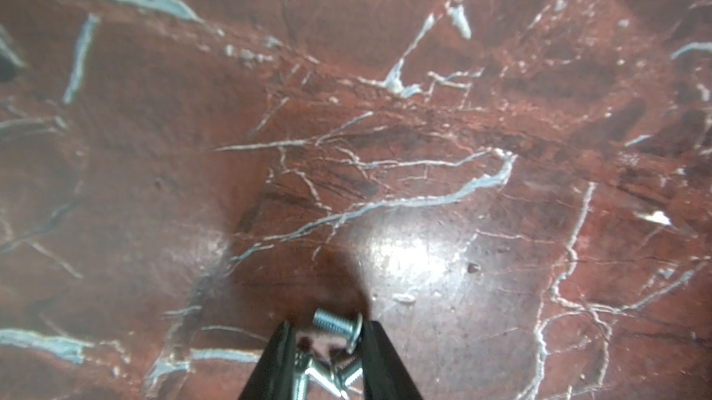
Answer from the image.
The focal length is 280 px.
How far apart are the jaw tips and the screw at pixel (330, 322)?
0.4 centimetres

